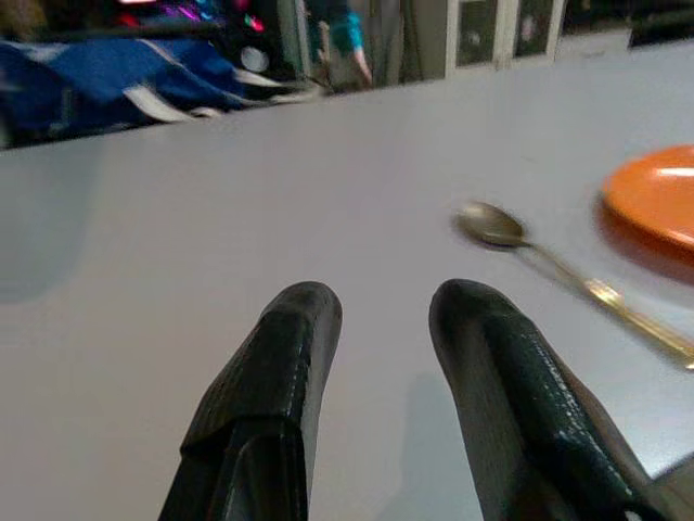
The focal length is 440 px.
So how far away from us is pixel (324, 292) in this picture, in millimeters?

100mm

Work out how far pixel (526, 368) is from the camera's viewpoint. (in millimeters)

65mm

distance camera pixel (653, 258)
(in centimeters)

29.1cm

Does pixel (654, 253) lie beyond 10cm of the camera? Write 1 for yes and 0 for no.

1

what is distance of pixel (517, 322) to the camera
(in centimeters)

7.6cm

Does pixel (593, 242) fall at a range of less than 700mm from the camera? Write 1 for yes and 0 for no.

1

